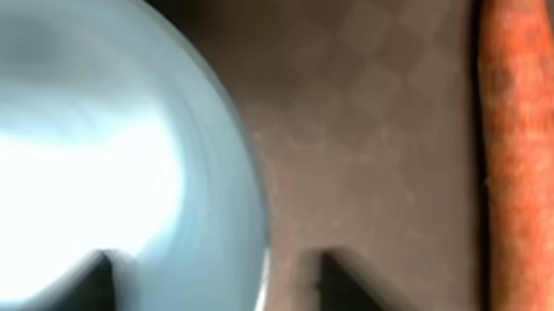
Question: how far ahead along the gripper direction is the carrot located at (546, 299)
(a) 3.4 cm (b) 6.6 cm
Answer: (a) 3.4 cm

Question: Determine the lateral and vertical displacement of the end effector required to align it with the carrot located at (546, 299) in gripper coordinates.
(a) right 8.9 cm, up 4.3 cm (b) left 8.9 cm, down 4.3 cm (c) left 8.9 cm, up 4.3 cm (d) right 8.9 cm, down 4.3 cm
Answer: (d) right 8.9 cm, down 4.3 cm

